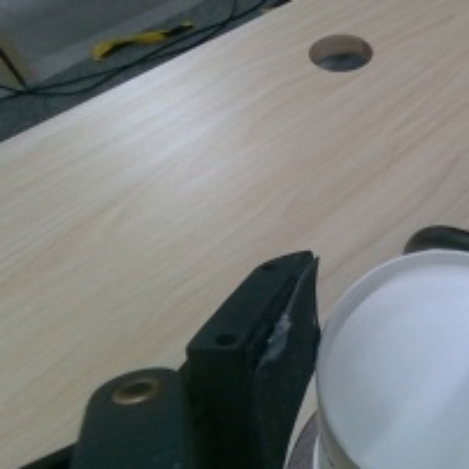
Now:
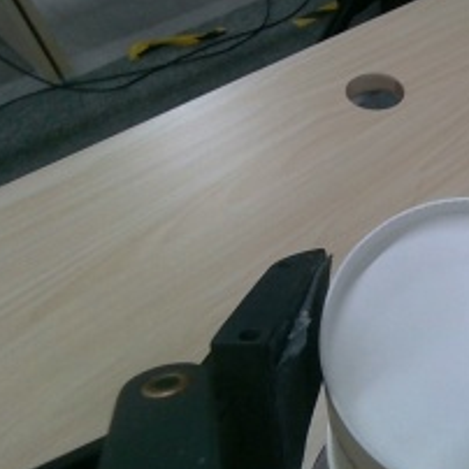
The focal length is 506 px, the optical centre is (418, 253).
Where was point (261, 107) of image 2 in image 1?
[217, 77]
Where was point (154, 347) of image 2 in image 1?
[108, 337]
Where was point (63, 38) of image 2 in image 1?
[23, 42]
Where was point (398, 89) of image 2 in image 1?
[365, 50]
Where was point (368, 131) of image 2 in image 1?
[335, 93]
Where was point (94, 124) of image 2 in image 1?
hidden
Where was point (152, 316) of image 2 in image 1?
[105, 305]
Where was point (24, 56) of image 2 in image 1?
out of view
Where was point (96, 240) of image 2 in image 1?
[39, 227]
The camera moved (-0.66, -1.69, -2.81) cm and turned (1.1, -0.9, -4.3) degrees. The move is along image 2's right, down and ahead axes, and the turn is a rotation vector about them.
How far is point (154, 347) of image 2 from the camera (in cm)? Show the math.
In image 1: (108, 337)
Lens distortion: small
Without the rotation = (108, 337) rotated by (-1.1, 0.9, 4.3) degrees = (112, 323)
Disparity in x = 112 − 154 = -42 px
Pixels from centre = 112 − 418 = -306 px
Depth = (focal length × move right − pixels from centre × move ahead) / disparity = (506 × (-0.66) − (-306) × (-2.81)) / (-42) = (-333.96 − 859.86) / (-42) = -1193.82 / (-42) = 28.4 cm
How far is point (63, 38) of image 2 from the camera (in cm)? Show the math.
In image 1: (23, 42)
Lens distortion: too large to triangulate
Estimated depth ≈ 146.6 cm
